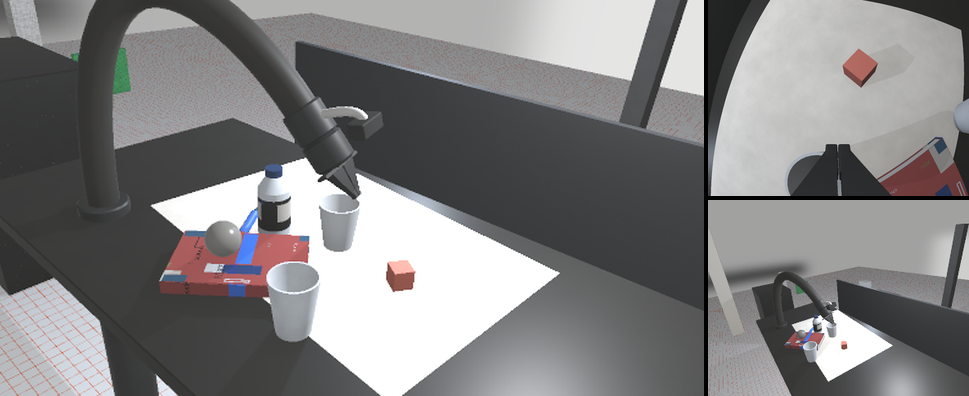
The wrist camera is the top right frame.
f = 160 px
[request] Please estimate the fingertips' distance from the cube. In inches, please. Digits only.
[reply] 4.9
